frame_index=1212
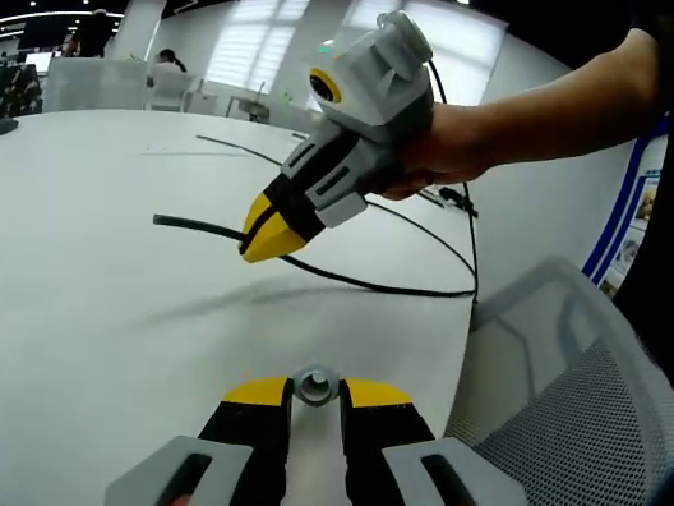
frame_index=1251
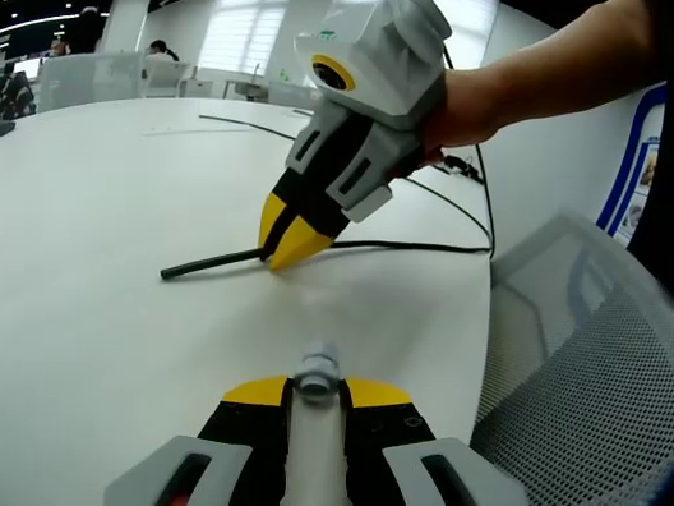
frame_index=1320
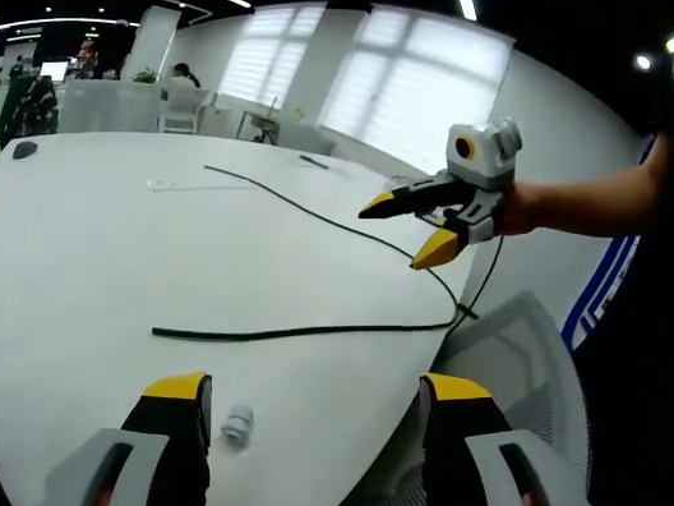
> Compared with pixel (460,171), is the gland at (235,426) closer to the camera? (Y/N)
Y
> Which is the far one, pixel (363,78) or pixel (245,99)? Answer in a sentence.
The more distant is pixel (245,99).
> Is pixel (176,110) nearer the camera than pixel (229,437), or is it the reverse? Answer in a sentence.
Pixel (229,437) is the nearer one.
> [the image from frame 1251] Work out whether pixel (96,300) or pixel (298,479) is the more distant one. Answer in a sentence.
My answer is pixel (96,300).
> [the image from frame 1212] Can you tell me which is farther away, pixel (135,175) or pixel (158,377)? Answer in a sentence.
The farther one is pixel (135,175).
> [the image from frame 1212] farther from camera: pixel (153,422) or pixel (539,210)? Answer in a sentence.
Pixel (539,210) is further.
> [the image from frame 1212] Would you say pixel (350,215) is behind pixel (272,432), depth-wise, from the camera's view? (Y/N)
Y
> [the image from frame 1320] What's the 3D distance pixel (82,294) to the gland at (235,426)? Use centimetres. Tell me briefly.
Best guess: 22.0 cm.
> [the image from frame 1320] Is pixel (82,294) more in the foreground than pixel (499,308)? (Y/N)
Y
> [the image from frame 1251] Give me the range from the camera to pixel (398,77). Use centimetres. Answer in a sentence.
The camera is 11.3 cm from pixel (398,77).
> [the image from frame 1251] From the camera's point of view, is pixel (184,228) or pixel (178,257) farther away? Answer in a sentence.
Pixel (184,228) is the more distant one.
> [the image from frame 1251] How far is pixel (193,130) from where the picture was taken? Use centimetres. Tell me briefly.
About 45.8 cm from the camera.
